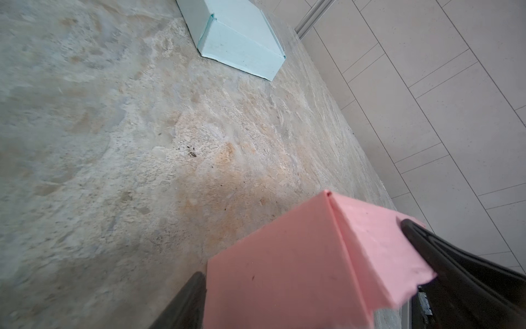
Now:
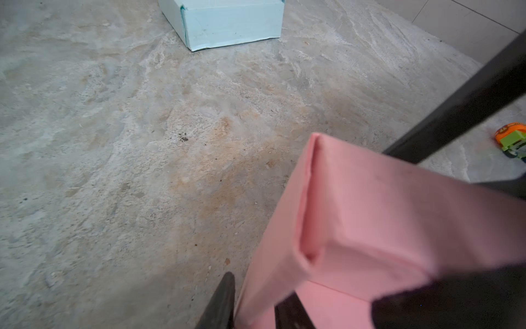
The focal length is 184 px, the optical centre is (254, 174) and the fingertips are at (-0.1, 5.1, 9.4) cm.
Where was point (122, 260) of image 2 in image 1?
[123, 293]
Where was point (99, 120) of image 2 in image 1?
[90, 93]
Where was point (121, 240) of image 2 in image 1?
[121, 266]
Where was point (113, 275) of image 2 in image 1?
[110, 313]
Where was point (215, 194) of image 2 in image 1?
[220, 223]
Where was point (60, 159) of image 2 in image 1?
[26, 133]
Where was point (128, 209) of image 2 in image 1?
[129, 227]
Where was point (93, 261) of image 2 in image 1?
[82, 293]
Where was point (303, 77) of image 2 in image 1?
[285, 127]
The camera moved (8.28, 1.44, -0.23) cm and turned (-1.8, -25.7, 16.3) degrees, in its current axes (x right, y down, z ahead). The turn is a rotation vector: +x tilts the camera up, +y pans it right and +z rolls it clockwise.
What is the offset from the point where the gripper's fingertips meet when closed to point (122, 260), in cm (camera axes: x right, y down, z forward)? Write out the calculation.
Match in image 1: (123, 293)
Lens distortion: small
Without the rotation = (123, 293) rotated by (1.8, 25.7, -16.3) degrees = (252, 285)
Shift in x = 252 - 122 = 130 px
Pixels from centre = 252 - 254 = -2 px
Depth = (focal length × move right - pixels from centre × move ahead) / shift = (184 × 8.28 - (-2) × (-0.23)) / 130 = (1523.52 - 0.46) / 130 = 1523.06 / 130 = 11.7 cm
Right of the camera ≈ -8.3 cm
Down from the camera ≈ 5.1 cm
From the fingertips = (right, down, depth) - fingertips = (-8.3, 5.1, 11.7) - (-0.1, 5.1, 9.4) = (-8.2, 0.0, 2.3) cm
Would closing now pinch that exact spot? no
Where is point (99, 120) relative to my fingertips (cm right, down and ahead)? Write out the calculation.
Match in image 1: (90, 93)
Lens distortion: small
Without the rotation = (90, 93) rotated by (1.8, 25.7, -16.3) degrees = (188, 134)
Shift in x = 188 - 99 = 89 px
Pixels from centre = 188 - 254 = -66 px
Depth = (focal length × move right - pixels from centre × move ahead) / shift = (184 × 8.28 - (-66) × (-0.23)) / 89 = (1523.52 - 15.18) / 89 = 1508.34 / 89 = 16.9 cm
Right of the camera ≈ -14.2 cm
Down from the camera ≈ -4.8 cm
From the fingertips = (right, down, depth) - fingertips = (-14.2, -4.8, 16.9) - (-0.1, 5.1, 9.4) = (-14.1, -9.9, 7.5) cm
Would closing now pinch that exact spot? no
